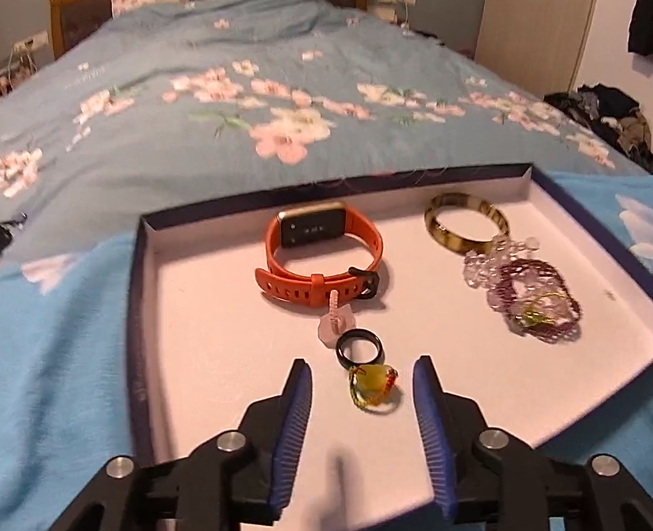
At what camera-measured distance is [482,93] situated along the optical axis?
81.0cm

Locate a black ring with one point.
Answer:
[359,351]

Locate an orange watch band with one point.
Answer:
(322, 257)

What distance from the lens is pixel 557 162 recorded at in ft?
1.77

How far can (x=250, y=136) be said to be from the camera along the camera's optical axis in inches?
17.44

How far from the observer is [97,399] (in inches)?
5.85

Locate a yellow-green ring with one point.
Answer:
(374, 388)

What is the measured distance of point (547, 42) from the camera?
1.57 m

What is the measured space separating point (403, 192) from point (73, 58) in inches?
58.32

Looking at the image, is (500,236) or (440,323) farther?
(500,236)

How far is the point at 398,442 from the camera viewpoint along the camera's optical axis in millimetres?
145

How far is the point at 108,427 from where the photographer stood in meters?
0.14

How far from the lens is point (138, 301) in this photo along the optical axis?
0.17m

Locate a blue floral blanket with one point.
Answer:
[16, 399]

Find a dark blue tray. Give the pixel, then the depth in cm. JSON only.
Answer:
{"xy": [134, 319], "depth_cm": 15.7}

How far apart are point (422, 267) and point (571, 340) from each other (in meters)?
0.10

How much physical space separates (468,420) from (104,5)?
222.9 centimetres

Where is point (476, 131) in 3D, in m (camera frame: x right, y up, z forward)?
(0.253, 0.231, 0.587)

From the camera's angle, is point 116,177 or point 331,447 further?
point 116,177

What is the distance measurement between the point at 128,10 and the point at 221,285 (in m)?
1.93

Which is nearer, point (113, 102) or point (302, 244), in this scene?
point (302, 244)

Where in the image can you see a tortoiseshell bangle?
(465,229)

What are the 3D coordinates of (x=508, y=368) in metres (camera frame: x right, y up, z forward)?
(0.091, -0.052, 0.171)
